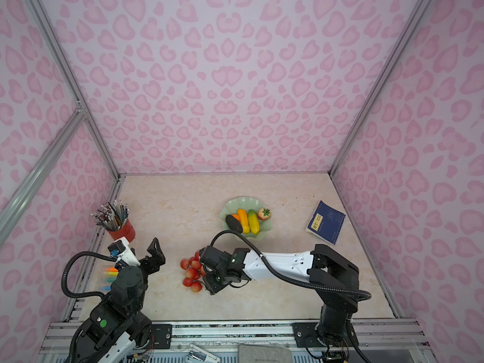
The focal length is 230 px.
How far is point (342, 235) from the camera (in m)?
0.991
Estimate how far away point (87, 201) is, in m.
1.019
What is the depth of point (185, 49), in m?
0.821
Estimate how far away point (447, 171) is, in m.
0.675
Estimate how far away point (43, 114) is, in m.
0.760
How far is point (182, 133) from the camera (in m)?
1.075
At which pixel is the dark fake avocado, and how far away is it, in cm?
(231, 220), 96.5 cm
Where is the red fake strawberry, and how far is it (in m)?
(264, 213), 0.964 m
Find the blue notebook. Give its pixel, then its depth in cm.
(326, 221), 102.5 cm
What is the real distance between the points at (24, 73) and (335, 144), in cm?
127.9
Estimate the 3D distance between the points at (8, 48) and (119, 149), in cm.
55.0
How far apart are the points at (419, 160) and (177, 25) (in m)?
0.940
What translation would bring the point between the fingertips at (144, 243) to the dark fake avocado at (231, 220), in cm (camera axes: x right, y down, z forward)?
29.9, -4.6, 23.4
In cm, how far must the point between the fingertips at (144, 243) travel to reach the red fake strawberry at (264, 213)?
50.4
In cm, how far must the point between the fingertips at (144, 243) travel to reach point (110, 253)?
15.5
